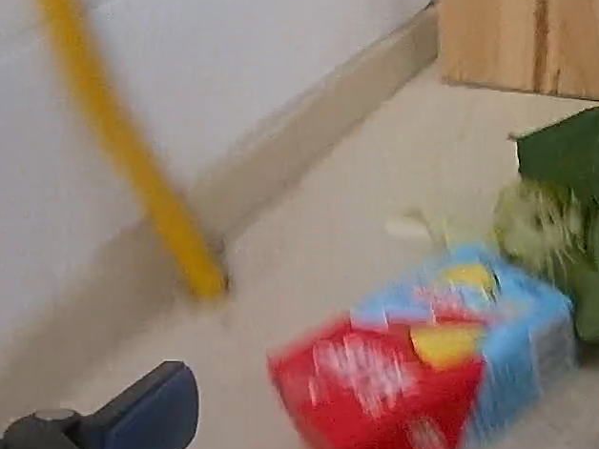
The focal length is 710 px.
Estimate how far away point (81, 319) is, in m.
0.35
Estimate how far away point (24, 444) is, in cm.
8.4
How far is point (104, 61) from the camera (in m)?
0.37
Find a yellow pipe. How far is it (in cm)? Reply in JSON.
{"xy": [170, 220], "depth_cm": 38.2}
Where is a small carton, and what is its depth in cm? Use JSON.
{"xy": [420, 375], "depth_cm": 25.6}
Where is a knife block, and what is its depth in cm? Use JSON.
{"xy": [526, 13], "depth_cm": 51.6}
